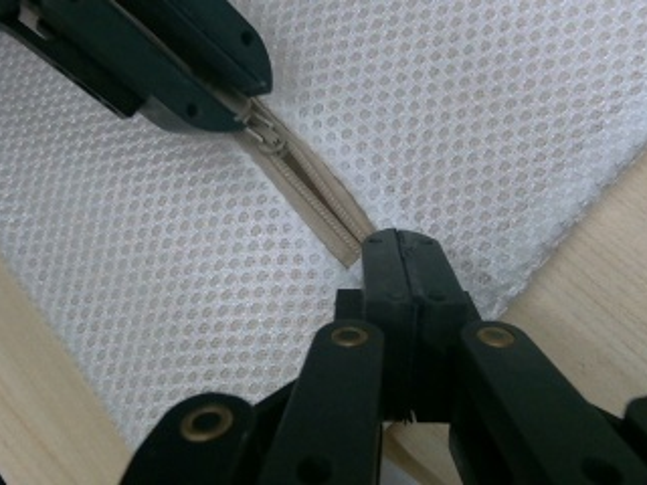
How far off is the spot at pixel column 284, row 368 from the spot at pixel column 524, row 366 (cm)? Around 7 cm
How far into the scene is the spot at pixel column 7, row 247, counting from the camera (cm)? Around 14 cm
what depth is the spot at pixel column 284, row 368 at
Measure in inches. Around 4 in
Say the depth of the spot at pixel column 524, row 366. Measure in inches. Around 2 in
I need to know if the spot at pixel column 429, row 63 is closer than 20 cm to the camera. Yes
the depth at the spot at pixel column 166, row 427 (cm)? Around 5 cm
